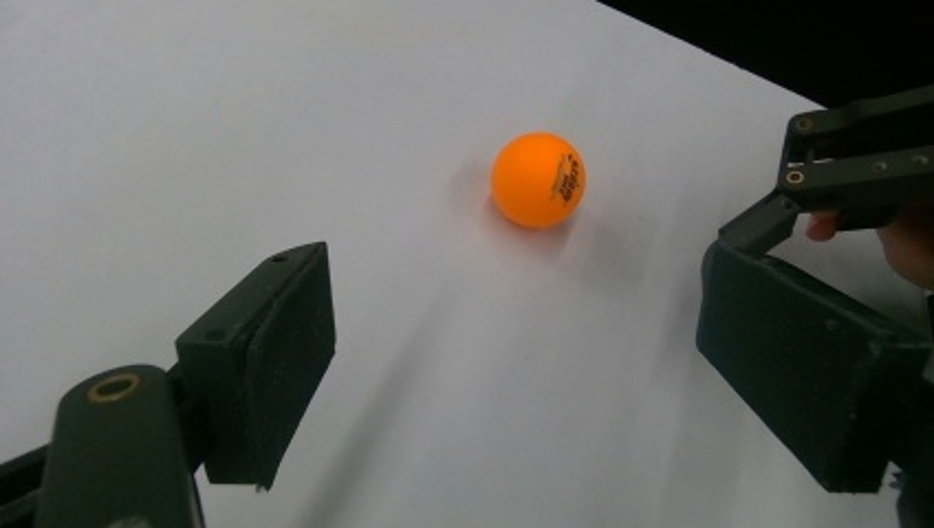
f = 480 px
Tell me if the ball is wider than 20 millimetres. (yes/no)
yes
